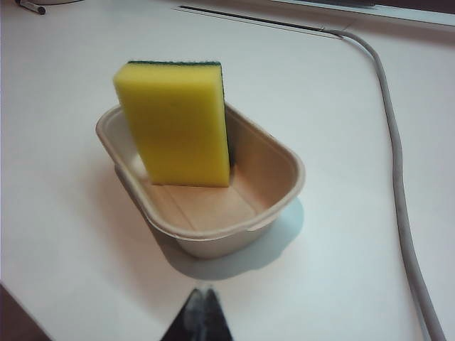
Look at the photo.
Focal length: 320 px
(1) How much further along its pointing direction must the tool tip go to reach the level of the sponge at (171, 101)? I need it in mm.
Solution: 149 millimetres
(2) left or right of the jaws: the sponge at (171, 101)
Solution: left
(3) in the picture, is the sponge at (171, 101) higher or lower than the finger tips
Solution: higher
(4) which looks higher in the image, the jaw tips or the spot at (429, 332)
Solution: the jaw tips
